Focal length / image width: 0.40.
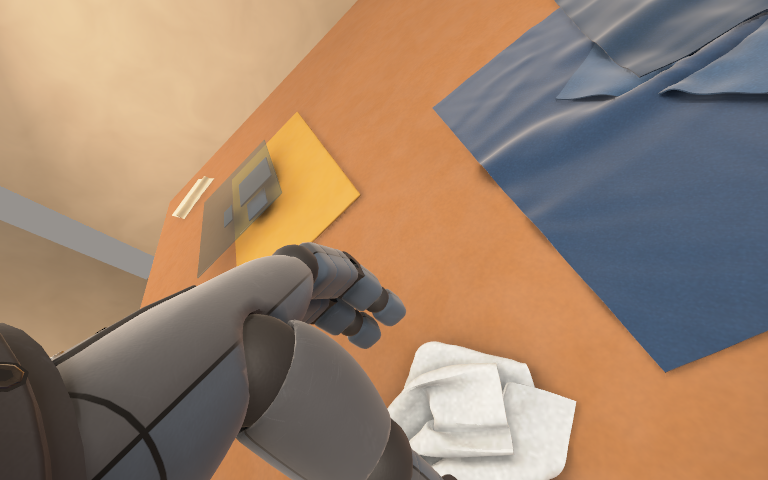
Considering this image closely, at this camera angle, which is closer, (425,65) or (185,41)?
(425,65)

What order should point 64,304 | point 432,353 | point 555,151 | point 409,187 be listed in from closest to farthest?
point 432,353 < point 555,151 < point 409,187 < point 64,304

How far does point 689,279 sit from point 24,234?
390.8cm

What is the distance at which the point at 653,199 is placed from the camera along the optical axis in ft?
0.892

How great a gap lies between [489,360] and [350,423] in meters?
0.226

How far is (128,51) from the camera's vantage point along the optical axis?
214.6cm

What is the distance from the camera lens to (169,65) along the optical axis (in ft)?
7.423

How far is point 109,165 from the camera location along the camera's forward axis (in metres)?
2.439

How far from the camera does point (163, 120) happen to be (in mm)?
2417

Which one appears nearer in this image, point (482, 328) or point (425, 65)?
point (482, 328)

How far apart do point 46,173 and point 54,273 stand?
0.801 m

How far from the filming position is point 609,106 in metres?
0.327

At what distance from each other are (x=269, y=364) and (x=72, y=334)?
10.660ft

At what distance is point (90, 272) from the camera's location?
2.818m

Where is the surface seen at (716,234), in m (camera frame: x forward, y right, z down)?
(0.235, 0.240, -0.004)

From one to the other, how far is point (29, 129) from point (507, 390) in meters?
3.229

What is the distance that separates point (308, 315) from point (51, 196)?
3.338 m

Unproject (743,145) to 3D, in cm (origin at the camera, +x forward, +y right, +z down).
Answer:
(25.4, 28.0, -7.4)

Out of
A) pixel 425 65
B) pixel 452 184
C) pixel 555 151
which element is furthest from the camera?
pixel 425 65

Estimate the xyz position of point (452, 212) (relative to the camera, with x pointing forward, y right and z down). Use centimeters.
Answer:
(40.1, 8.5, -3.4)

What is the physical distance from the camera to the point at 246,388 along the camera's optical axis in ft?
0.195

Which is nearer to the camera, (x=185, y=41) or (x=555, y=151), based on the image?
(x=555, y=151)

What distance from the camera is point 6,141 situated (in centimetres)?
215.4
